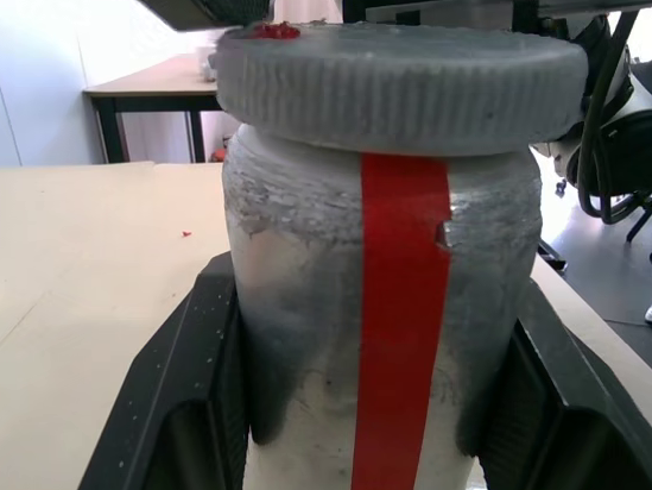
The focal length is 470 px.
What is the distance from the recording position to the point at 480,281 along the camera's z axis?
6.0 centimetres

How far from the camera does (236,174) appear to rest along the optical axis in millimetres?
62

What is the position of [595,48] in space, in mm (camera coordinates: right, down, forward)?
(138, -101, 238)

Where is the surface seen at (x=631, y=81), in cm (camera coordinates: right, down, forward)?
(18.0, -9.6, 27.4)

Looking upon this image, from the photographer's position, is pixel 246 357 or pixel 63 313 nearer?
pixel 246 357

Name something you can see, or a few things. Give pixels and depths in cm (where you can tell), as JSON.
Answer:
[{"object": "jar", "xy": [378, 337], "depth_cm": 6.0}, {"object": "grey ribbed lid", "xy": [403, 80]}]

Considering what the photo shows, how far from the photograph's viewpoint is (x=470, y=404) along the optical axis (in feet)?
0.228

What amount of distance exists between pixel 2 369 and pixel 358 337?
30.2 centimetres

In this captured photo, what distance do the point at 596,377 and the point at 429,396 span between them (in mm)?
22

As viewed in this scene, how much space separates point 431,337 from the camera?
6.1 cm

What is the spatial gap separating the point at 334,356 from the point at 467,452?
1.26 inches

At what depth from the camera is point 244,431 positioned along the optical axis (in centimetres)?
7.6

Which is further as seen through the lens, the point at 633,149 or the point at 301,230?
the point at 633,149

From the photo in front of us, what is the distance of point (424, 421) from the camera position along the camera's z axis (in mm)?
68

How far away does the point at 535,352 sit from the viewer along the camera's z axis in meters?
0.065

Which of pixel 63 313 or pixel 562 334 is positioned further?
pixel 63 313

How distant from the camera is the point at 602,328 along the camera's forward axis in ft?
1.005
